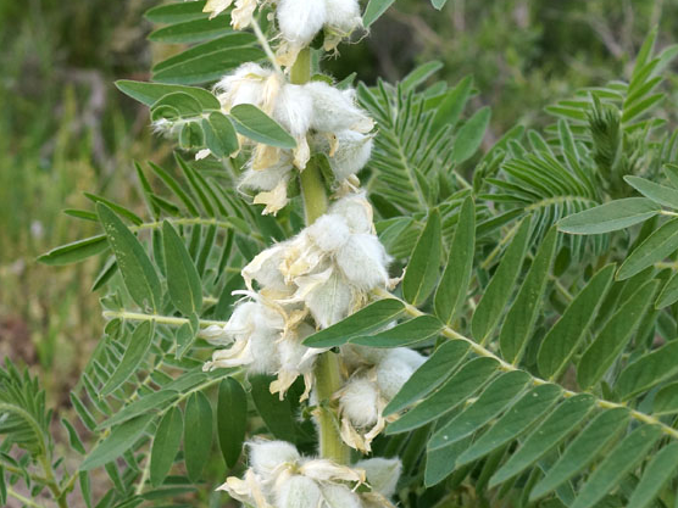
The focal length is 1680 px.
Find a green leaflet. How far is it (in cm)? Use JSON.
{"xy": [527, 301], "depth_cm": 41.9}
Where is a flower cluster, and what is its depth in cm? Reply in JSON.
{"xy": [303, 294], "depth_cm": 41.5}
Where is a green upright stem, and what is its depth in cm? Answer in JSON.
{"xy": [328, 428], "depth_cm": 43.6}
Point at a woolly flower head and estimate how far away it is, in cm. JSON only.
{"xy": [311, 498], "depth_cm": 42.1}
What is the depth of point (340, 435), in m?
0.427
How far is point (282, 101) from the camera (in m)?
0.420
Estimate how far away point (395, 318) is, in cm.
41.6
